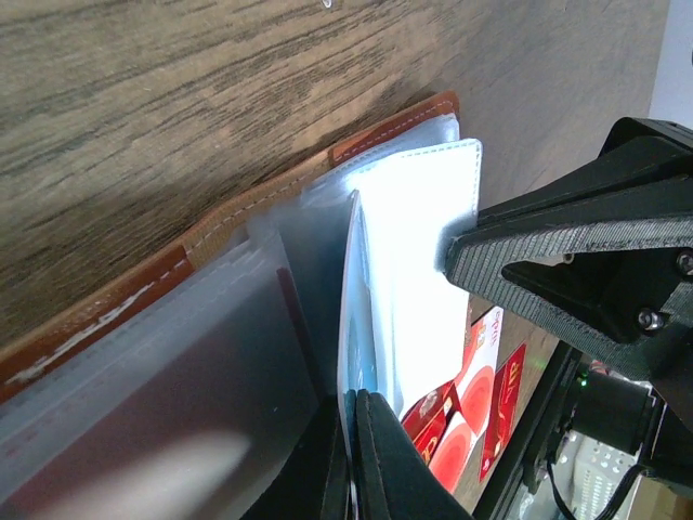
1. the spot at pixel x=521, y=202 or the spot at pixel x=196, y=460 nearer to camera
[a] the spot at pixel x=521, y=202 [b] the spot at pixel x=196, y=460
[b] the spot at pixel x=196, y=460
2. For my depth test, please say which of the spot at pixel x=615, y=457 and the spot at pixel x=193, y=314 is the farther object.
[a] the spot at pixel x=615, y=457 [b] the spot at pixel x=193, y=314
[a] the spot at pixel x=615, y=457
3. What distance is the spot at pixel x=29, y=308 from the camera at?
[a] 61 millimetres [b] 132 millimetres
[a] 61 millimetres
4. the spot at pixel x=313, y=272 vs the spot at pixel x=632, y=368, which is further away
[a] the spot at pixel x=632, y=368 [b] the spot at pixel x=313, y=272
[a] the spot at pixel x=632, y=368
